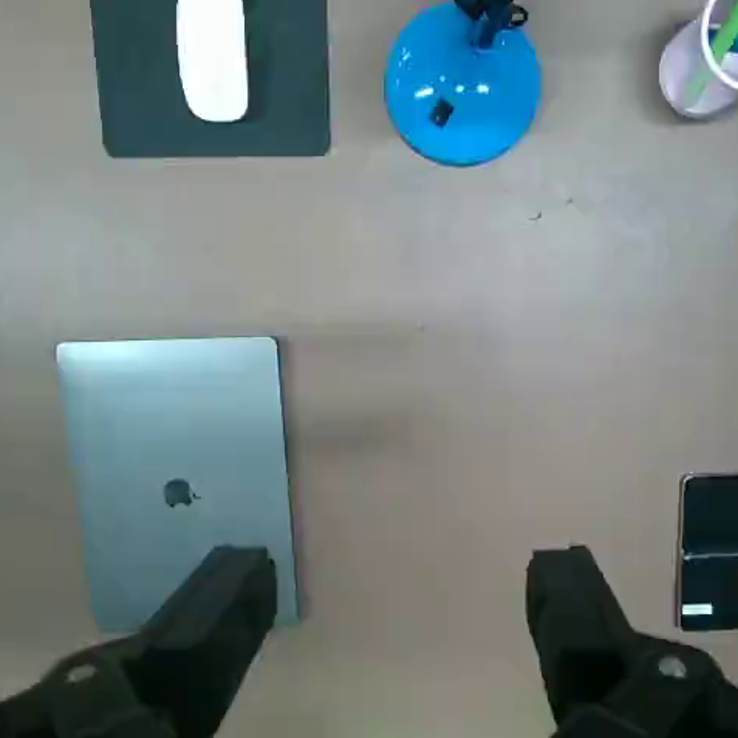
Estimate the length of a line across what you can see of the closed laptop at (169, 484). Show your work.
True span ≈ 21.7 cm
Opposite edges: (77, 492), (290, 475)
Span in pixels = sqrt((290 - 77)^2 + (492 - 475)^2) = 214 px
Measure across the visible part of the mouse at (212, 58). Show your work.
True span ≈ 5.9 cm
Opposite edges: (178, 60), (247, 56)
Span in pixels = sqrt((247 - 178)^2 + (60 - 56)^2) = 69 px
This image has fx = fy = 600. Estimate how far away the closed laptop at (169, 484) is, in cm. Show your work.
Depth = focal length * true span / span in pixels = 600 * 21.7 / 214 = 60.8 cm
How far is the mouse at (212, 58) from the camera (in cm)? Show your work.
Depth = focal length * true span / span in pixels = 600 * 5.9 / 69 = 51.3 cm
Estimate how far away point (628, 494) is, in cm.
60.2
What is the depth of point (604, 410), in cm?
58.8
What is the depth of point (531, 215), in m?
0.557
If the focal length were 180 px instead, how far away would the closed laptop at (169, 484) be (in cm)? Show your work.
Depth = focal length * true span / span in pixels = 180 * 21.7 / 214 = 18.3 cm
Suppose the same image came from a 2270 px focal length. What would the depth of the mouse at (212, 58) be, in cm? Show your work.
Depth = focal length * true span / span in pixels = 2270 * 5.9 / 69 = 194.1 cm
